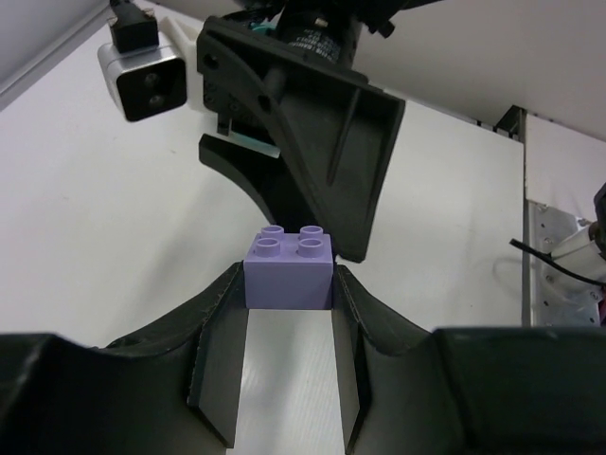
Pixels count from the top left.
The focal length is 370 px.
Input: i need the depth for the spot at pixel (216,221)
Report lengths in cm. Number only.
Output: 43.7
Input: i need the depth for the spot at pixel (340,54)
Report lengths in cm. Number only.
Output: 21.5
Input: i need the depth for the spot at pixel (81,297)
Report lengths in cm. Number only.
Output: 36.8
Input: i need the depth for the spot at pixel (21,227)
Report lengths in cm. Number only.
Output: 39.1
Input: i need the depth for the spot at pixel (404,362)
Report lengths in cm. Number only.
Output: 4.3
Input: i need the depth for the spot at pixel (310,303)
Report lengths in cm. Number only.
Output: 13.0
